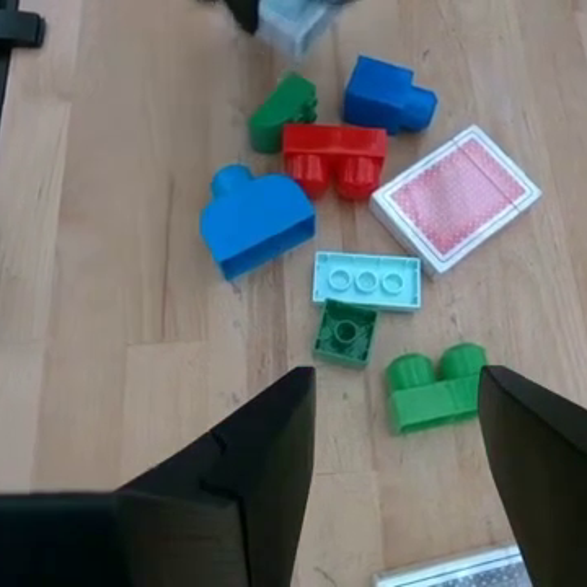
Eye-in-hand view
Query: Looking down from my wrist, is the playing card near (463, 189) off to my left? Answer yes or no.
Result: no
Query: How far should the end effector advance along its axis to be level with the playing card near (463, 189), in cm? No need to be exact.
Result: About 24cm, forward only.
